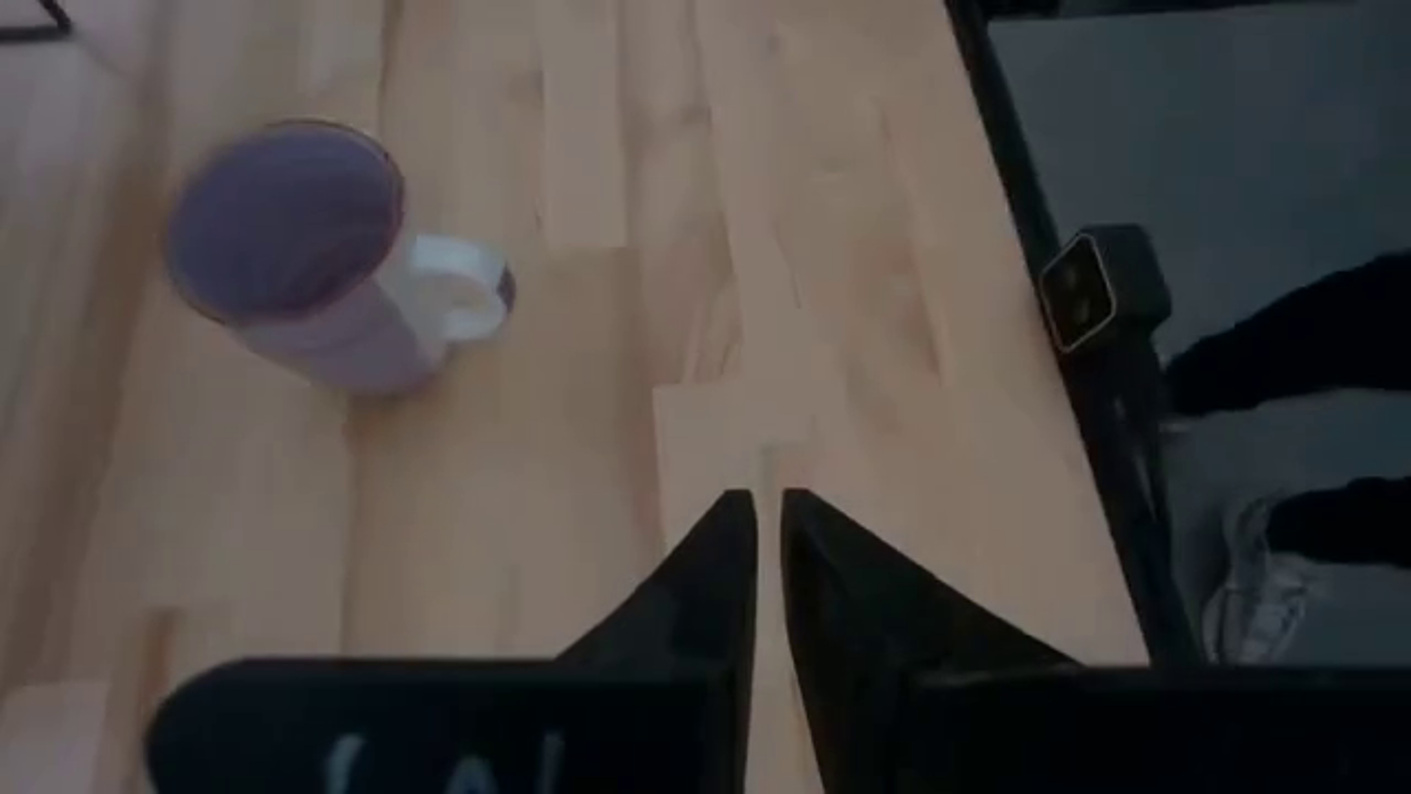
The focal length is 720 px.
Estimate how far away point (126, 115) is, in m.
0.396
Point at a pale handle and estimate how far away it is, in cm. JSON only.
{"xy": [444, 254], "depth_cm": 26.6}
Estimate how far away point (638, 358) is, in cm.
34.4
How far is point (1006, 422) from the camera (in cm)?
33.4
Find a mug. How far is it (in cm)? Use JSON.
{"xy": [300, 265], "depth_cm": 29.9}
